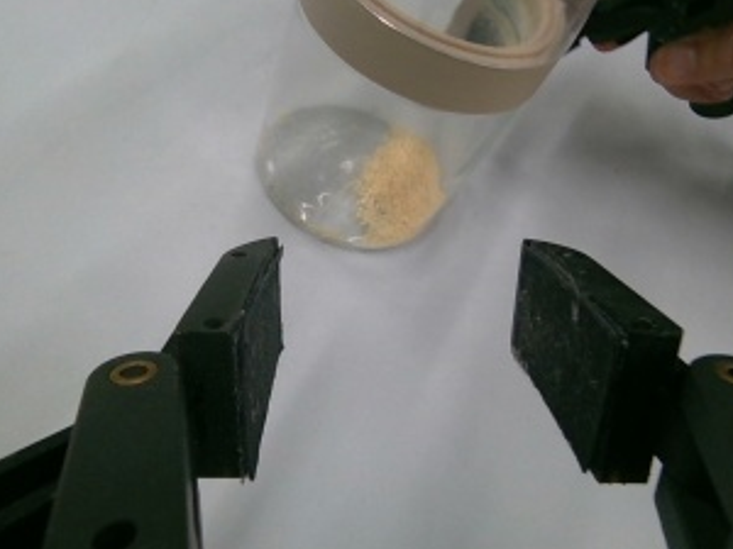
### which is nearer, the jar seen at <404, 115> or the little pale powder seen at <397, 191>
jar

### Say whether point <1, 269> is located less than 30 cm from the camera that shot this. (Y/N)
Y

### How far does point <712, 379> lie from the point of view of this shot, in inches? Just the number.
2.7

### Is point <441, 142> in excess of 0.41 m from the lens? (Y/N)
N

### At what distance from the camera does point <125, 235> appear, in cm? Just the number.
17.8

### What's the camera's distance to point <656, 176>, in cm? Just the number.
29.5

